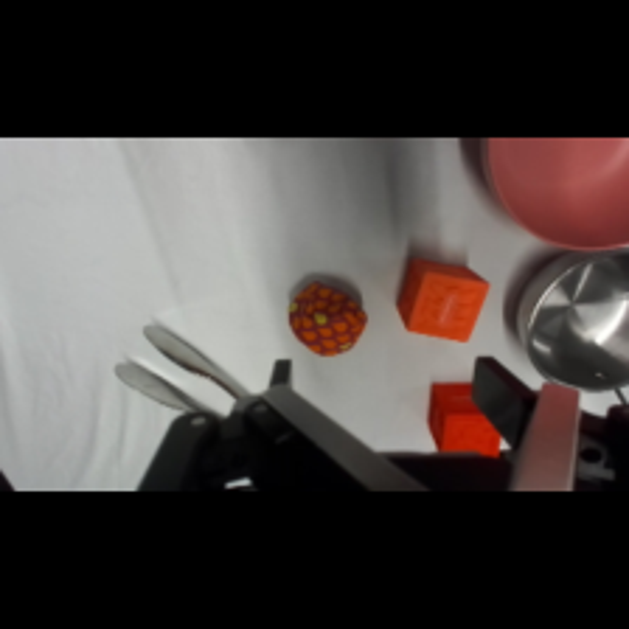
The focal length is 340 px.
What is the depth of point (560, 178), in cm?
28.8
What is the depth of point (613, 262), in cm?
31.0
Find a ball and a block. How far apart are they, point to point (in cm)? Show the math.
Ball: at (327, 315), depth ≈ 30.2 cm
Block: at (442, 299), depth ≈ 28.9 cm
Difference in the image plane ≈ 9.9 cm
Depth difference = 30.2 - 28.9 = 1.3 cm
Total distance = sqrt(difference in the image plane^2 + depth difference^2) = sqrt(9.9^2 + 1.3^2) = 10.0 cm
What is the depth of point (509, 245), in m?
0.315
